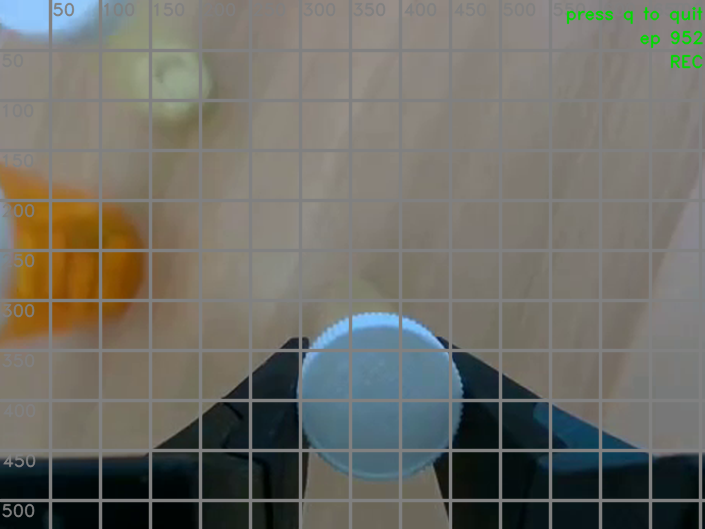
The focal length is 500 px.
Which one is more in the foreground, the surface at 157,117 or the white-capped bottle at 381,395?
the white-capped bottle at 381,395
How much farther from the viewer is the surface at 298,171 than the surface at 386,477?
about 2.5 inches
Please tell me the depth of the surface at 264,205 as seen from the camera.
about 5.6 inches
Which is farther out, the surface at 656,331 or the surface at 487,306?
the surface at 656,331
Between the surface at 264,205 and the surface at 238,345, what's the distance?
about 1.6 inches
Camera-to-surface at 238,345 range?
about 5.6 inches
